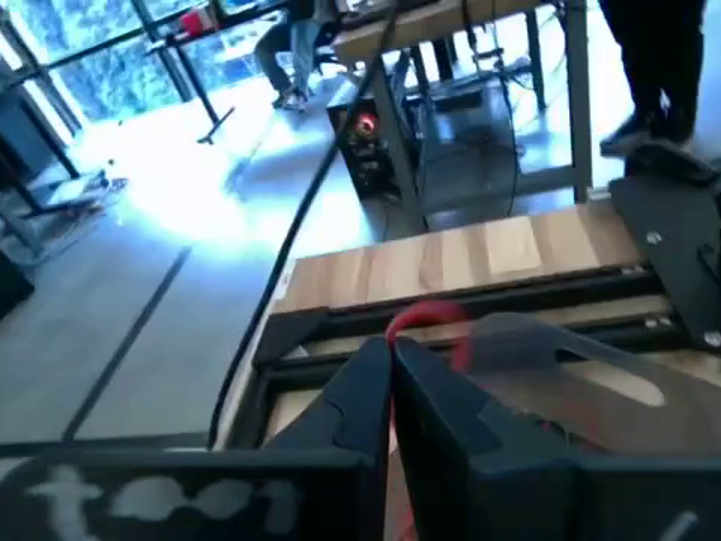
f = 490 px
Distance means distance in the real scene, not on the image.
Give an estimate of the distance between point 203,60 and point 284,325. ~177.4 in
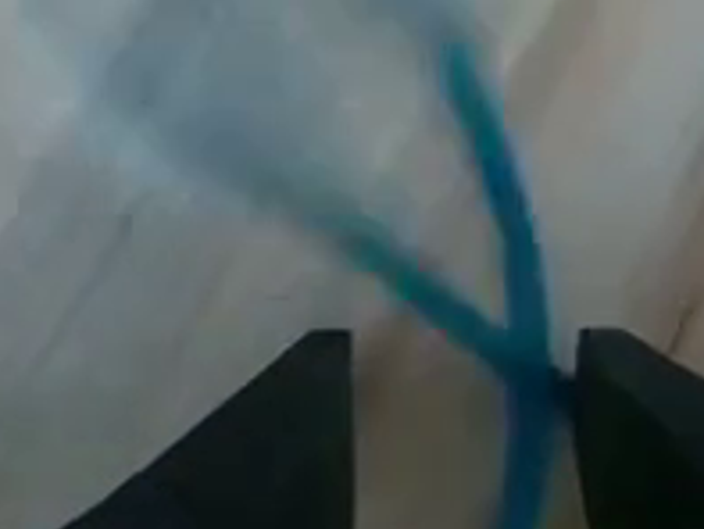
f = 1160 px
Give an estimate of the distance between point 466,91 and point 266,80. ~0.8 in
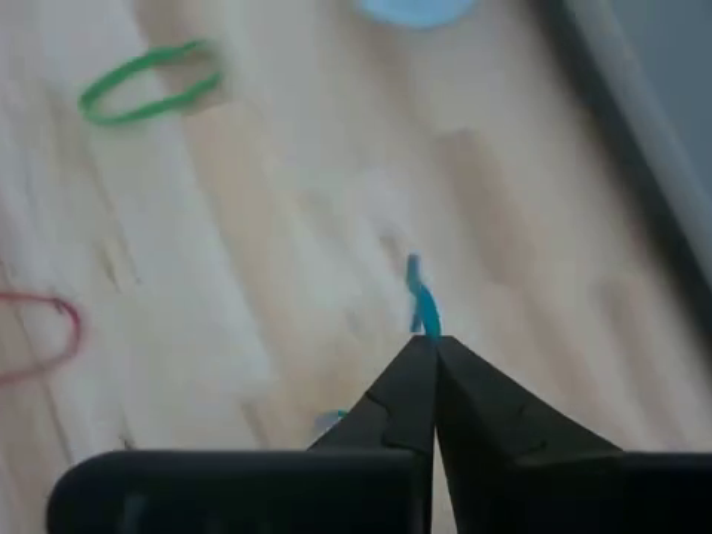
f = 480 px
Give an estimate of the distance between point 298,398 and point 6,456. ~5.1 in
